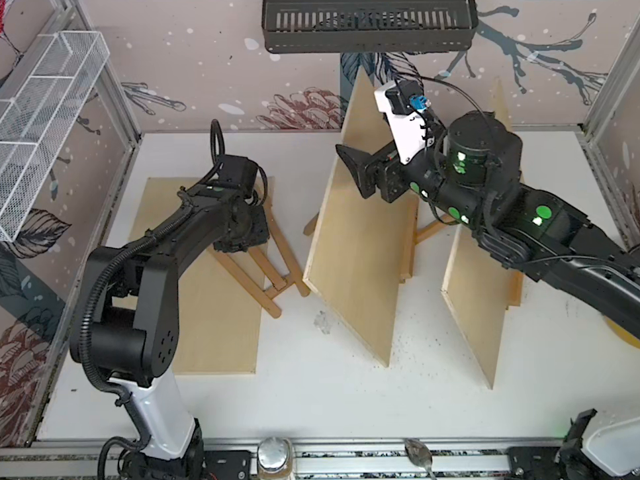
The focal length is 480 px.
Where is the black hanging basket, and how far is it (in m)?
(294, 20), 0.949 m
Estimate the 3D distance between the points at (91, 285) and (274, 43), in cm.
57.9
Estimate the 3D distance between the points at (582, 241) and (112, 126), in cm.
109.9
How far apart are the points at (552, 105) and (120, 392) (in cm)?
112.4
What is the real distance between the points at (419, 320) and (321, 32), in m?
0.64
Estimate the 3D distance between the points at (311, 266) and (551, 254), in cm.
29.9
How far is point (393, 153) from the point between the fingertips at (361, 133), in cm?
10.1
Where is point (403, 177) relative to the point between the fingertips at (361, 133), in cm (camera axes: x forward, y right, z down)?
-7.6, 4.7, 5.9
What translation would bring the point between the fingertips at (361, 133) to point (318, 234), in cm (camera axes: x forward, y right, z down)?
1.2, -5.9, 13.9
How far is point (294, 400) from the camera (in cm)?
82.9
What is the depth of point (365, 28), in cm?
106.0
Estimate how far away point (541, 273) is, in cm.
47.5
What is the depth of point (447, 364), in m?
0.87
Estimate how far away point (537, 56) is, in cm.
111.6
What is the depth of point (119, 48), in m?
1.07
